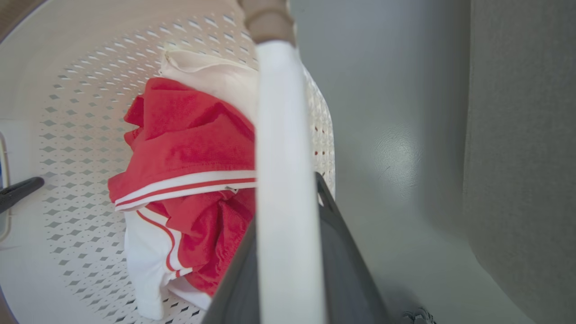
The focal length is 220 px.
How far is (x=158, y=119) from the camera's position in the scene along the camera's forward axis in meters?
0.17

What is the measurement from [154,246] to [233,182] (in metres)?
0.10

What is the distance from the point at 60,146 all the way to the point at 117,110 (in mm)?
65

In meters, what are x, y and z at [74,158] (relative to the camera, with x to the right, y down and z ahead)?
(-0.227, -0.003, 0.225)

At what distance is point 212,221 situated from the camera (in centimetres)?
15.9

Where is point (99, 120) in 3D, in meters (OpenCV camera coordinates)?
(-0.208, -0.046, 0.235)

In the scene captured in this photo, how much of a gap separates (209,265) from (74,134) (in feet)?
0.67

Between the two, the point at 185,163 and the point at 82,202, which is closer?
the point at 185,163

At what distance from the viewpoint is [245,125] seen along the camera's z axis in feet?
0.57

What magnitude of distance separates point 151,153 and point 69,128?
0.505 feet

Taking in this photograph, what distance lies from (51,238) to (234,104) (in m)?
0.23

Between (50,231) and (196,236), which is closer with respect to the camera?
(196,236)

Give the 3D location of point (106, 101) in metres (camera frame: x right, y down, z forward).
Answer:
(-0.196, -0.066, 0.232)

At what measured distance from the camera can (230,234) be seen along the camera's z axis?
0.16m

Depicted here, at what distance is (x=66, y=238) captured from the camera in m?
0.21

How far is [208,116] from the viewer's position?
173 mm

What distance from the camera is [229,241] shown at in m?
0.16

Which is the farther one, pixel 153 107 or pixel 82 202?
pixel 82 202

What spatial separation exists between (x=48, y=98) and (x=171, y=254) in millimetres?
188

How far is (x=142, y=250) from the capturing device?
185 millimetres

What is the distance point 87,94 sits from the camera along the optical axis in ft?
0.70
